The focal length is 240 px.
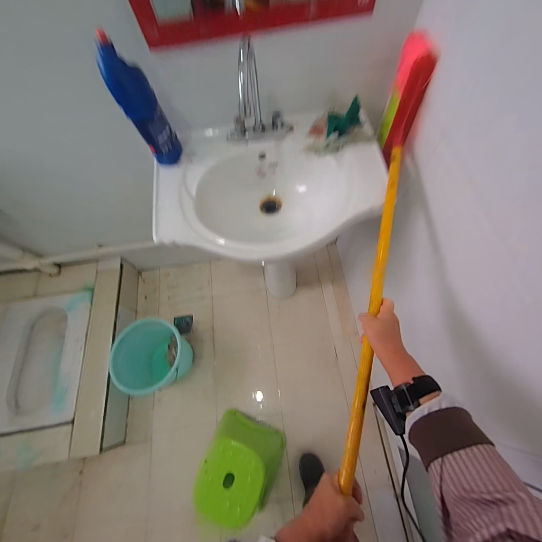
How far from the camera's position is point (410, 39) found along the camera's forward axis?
52.7cm

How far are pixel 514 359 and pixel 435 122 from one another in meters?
0.484

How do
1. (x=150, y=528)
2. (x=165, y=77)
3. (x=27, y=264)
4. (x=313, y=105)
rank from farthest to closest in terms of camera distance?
(x=27, y=264) > (x=150, y=528) > (x=313, y=105) > (x=165, y=77)

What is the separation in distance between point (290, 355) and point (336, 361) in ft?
0.728

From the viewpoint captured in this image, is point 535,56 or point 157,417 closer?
point 535,56

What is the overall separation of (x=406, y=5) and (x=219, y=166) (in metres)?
0.575

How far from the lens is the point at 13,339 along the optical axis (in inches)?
44.77

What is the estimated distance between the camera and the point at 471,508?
260mm

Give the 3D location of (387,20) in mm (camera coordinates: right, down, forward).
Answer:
(286, -612, 599)

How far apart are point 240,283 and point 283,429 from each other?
73.4cm

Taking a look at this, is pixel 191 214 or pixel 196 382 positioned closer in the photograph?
pixel 191 214

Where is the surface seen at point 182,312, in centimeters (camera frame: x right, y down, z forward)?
(-49.7, 23.1, 137.3)

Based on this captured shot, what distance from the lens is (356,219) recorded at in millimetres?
582

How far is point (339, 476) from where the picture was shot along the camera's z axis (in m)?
0.394

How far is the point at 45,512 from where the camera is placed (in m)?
1.049

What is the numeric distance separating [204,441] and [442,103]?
1.412m

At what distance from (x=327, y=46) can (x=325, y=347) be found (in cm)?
114.5

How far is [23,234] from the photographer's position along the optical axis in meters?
1.119

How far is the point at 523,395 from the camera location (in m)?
0.409

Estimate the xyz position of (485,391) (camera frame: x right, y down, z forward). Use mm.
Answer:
(417, 233, 476)

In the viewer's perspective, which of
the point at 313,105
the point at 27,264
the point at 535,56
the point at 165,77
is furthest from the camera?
the point at 27,264

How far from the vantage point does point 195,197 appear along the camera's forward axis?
2.149 feet

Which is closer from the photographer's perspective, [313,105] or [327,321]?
[313,105]
